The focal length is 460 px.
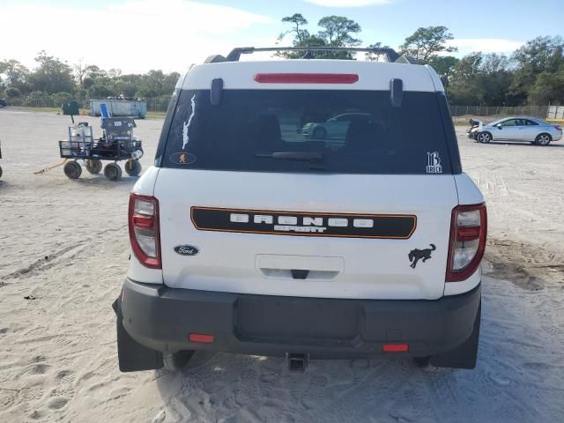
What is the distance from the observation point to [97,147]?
11305 mm

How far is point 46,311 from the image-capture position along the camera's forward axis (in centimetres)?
433

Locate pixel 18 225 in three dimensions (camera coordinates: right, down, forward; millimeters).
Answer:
(-4201, 217, 7277)

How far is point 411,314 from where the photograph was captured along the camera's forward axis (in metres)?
2.46

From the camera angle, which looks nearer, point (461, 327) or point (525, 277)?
point (461, 327)

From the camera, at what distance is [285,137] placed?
2869mm

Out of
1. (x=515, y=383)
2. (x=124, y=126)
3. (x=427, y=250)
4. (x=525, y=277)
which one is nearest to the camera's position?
(x=427, y=250)

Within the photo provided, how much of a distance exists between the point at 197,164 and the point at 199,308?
2.68ft

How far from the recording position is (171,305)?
8.33ft

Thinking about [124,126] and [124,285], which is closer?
[124,285]

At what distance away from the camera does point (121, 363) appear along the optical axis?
3.14m

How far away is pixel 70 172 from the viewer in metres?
11.3

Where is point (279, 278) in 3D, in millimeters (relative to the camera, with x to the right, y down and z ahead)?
(-12, 376, 2547)

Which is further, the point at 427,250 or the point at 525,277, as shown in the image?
the point at 525,277

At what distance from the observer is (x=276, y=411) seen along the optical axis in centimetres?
296

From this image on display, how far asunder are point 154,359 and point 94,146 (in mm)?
9387

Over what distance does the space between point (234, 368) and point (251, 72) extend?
7.03 ft

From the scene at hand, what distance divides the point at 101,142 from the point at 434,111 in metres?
10.3

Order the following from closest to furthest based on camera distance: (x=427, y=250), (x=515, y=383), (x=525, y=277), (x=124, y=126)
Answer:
(x=427, y=250) < (x=515, y=383) < (x=525, y=277) < (x=124, y=126)

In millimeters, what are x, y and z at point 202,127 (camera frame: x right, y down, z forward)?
(-471, -497, 2699)

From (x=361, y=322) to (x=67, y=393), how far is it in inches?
82.8

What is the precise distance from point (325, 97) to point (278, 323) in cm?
135

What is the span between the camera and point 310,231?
8.13 ft
